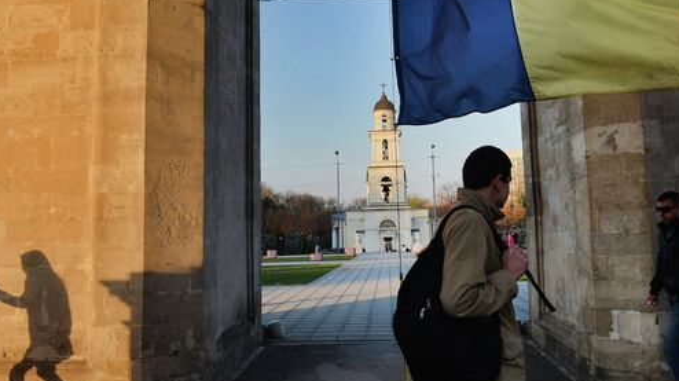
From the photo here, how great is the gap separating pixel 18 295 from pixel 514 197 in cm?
7437

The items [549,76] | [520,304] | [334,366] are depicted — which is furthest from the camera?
[520,304]

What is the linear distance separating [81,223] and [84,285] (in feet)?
2.15

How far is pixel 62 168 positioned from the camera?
6.86 meters

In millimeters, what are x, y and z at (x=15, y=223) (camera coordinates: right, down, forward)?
(-3492, 353, 6861)

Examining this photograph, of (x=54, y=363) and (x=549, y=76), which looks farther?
(x=54, y=363)

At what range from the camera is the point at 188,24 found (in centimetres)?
697

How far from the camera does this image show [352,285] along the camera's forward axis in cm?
2145

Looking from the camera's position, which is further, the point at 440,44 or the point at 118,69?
the point at 118,69

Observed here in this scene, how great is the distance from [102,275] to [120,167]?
1.14 m

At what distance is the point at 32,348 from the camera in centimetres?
676

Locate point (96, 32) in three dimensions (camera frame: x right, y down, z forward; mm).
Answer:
(-2664, -1738, 6892)

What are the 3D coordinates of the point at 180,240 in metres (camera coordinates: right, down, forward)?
(-1.68, 0.52, 6.72)

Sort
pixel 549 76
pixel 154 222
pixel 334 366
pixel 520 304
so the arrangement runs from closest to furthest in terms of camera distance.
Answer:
pixel 549 76 → pixel 154 222 → pixel 334 366 → pixel 520 304

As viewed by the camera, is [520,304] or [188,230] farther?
[520,304]

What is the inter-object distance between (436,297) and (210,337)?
16.0ft

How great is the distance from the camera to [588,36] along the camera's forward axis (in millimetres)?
3860

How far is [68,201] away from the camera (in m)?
6.81

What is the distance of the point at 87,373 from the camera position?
21.6 feet

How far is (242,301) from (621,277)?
4960mm

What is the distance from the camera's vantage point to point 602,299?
6.59m

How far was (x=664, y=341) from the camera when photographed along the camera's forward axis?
5.72 meters

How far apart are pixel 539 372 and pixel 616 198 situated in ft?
8.28
